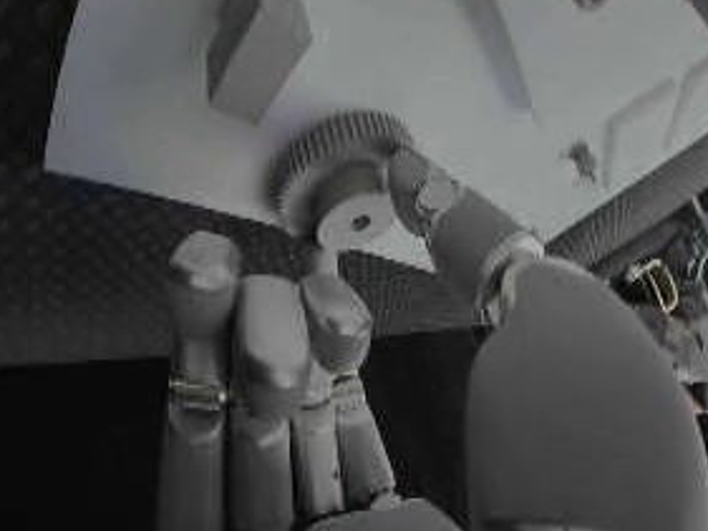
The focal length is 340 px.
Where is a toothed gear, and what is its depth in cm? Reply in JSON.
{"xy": [341, 139], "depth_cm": 10.7}
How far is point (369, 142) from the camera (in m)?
0.112
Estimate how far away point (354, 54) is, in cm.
9.2
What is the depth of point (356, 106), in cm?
11.0
